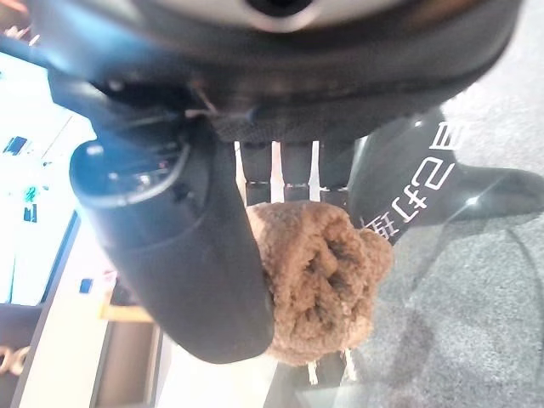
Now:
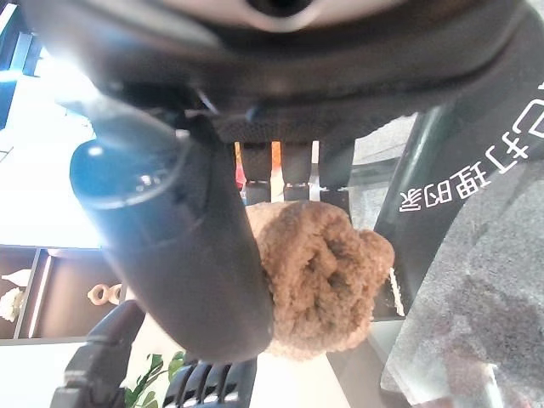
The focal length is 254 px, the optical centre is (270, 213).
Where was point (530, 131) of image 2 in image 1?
[426, 184]
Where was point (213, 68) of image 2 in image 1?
on the gripper
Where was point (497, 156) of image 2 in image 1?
[405, 209]
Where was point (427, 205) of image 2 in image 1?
hidden
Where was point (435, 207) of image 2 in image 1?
hidden
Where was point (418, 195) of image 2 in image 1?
hidden
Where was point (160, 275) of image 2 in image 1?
on the gripper
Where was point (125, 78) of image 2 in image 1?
on the gripper
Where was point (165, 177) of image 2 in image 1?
moved
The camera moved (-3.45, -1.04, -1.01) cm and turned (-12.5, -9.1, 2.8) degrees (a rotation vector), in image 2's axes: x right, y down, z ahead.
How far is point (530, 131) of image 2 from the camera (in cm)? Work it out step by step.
In image 1: (426, 184)
Lens distortion: small
Without the rotation = (426, 184) rotated by (12.5, 9.1, -2.8) degrees = (497, 107)
Shift in x = 497 - 530 = -33 px
Pixels from centre = 497 - 270 = 227 px
Depth = (focal length * move right - pixels from centre * move ahead) / shift = (254 * (-3.45) - 227 * (-1.01)) / (-33) = (-876.3 - (-229.27)) / (-33) = -647.03 / (-33) = 19.6 cm
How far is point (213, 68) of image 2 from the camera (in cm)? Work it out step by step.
In image 1: it moves with the camera, so can't triangulate
Estimated depth: about 4.6 cm
